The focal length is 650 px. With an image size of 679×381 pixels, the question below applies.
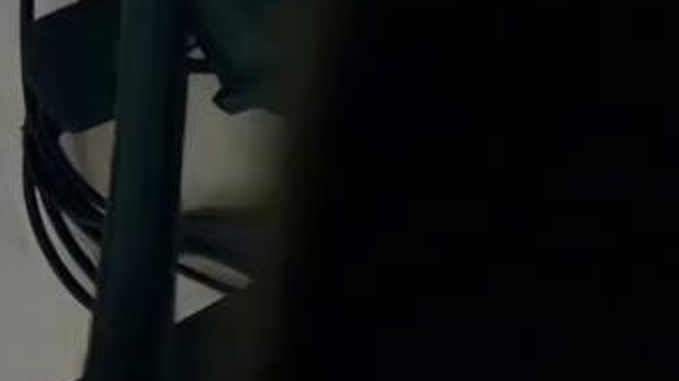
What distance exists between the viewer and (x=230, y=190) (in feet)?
0.787

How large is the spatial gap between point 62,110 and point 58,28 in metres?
0.018

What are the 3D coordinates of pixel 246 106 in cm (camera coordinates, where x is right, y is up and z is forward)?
(-2.2, 2.1, 16.5)

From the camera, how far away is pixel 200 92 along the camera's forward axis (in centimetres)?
23.6

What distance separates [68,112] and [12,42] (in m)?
0.122

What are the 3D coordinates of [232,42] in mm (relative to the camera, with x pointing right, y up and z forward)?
(-24, 35, 157)

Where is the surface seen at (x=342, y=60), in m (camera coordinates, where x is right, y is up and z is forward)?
(0.002, 0.038, 0.189)

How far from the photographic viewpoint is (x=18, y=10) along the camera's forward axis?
0.827 ft

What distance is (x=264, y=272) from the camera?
241 millimetres

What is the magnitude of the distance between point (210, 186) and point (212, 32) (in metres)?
0.094

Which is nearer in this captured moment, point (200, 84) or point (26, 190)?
point (200, 84)

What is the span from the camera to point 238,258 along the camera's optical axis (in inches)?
9.59

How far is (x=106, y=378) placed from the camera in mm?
69

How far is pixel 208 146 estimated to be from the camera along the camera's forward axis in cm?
23.9

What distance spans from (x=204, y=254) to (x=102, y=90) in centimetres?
10.8

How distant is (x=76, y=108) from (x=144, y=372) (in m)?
0.098

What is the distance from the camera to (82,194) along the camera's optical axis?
255 mm

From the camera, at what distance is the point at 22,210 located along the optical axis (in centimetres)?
27.1
